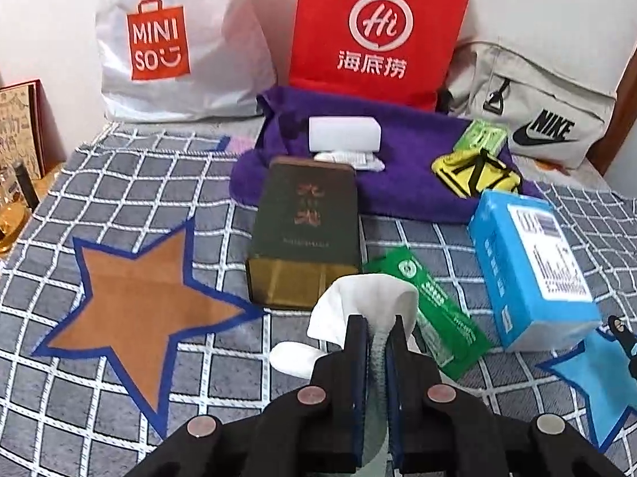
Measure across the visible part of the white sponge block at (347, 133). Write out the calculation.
Actual size ~ 8.1 cm
Endpoints: (308, 133), (380, 133)
Size in the image = 380 - 308 = 72 px
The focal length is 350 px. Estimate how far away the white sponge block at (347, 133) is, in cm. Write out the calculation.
Distance from the camera = focal length * actual size / size in the image = 350 * 8.1 / 72 = 39.4 cm
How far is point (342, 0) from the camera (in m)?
0.383
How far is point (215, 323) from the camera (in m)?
0.244
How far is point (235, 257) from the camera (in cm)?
28.8
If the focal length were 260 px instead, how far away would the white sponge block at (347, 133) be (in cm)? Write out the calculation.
Distance from the camera = focal length * actual size / size in the image = 260 * 8.1 / 72 = 29.2 cm
